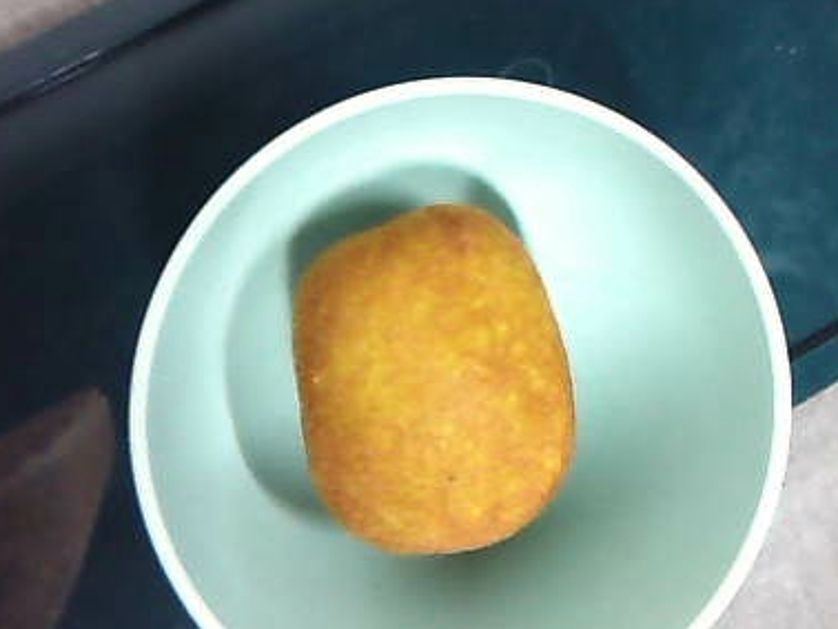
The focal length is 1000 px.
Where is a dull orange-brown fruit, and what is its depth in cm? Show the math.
Pixel: (431, 382)
Edge pixels: (413, 210), (455, 553)
Size in the image = sqrt((455 - 413)**2 + (553 - 210)**2) = 346 px
Actual size ~ 6.9 cm
Distance = focal length * actual size / size in the image = 1000 * 6.9 / 346 = 19.9 cm
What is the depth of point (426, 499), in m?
0.197
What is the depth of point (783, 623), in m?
0.249
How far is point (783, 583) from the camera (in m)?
0.250
